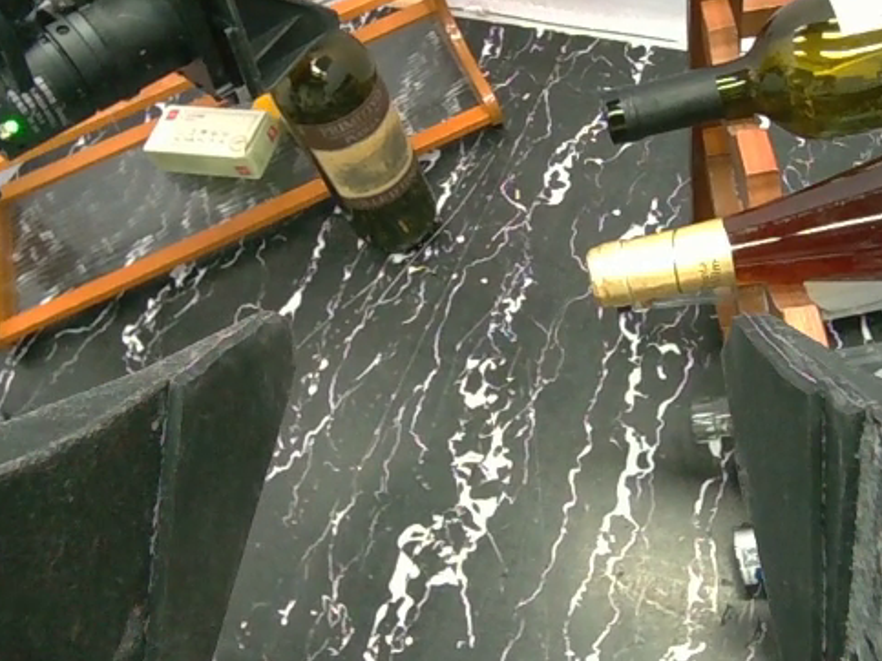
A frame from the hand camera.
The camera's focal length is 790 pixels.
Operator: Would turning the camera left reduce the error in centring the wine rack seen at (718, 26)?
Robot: no
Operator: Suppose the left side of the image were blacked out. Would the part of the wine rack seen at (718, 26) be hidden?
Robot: no
